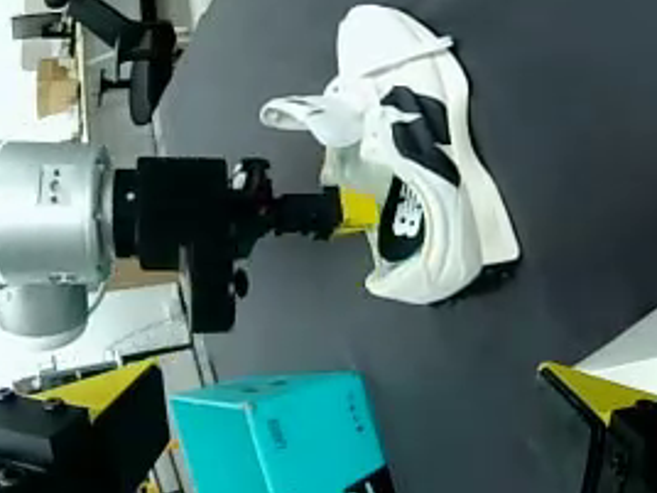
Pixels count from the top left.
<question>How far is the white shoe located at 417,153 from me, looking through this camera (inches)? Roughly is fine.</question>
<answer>I'd estimate 16 in.</answer>
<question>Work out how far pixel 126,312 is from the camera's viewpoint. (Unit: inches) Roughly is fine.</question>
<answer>125 in from the camera.</answer>
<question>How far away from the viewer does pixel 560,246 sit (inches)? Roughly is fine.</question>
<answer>About 15 in from the camera.</answer>
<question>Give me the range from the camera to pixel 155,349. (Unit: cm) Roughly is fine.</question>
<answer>I'd estimate 324 cm.</answer>
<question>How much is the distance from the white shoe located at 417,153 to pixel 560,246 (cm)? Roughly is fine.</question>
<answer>Around 13 cm.</answer>
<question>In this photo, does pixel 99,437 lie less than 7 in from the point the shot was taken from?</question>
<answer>Yep.</answer>
